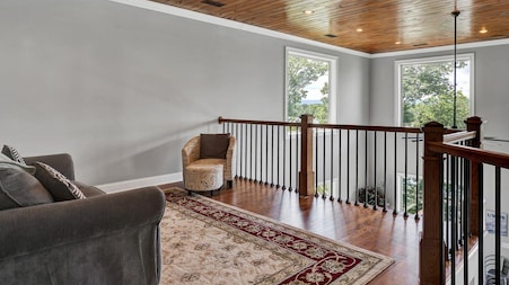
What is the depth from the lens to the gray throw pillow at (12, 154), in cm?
275.4
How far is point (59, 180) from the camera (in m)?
2.010
